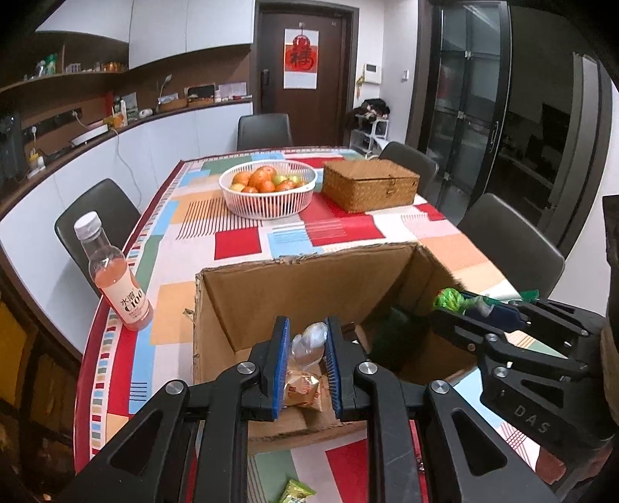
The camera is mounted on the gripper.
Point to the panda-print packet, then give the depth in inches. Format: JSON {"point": null, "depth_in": null}
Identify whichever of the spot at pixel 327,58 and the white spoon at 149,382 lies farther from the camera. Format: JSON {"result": null}
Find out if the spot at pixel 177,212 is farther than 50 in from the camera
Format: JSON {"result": false}
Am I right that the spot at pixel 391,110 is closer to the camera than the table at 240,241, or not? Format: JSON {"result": false}
